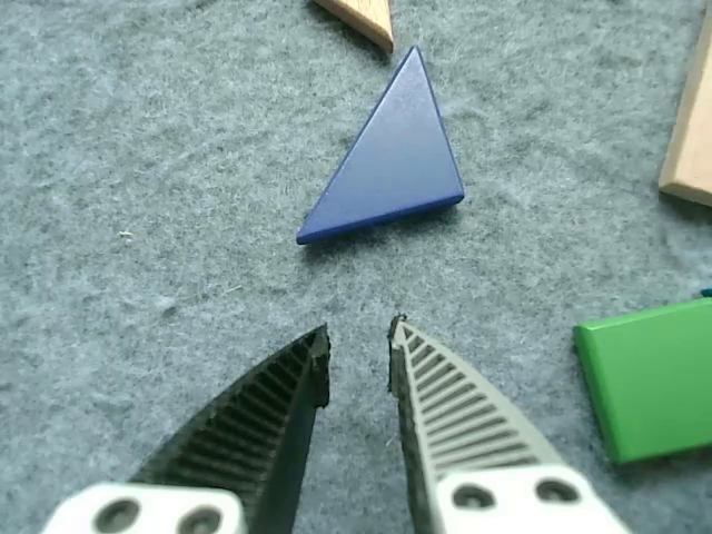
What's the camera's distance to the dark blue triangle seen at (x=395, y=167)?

13.6 cm

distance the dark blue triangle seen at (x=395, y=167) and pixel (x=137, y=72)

8.6 cm

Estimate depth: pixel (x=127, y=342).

14.2 cm

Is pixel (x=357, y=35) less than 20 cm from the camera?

Yes

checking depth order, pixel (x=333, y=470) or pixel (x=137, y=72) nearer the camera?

Pixel (x=333, y=470)

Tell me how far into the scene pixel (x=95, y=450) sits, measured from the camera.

13.7 cm

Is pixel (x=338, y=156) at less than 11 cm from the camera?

No

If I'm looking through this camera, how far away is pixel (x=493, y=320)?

13.7 cm

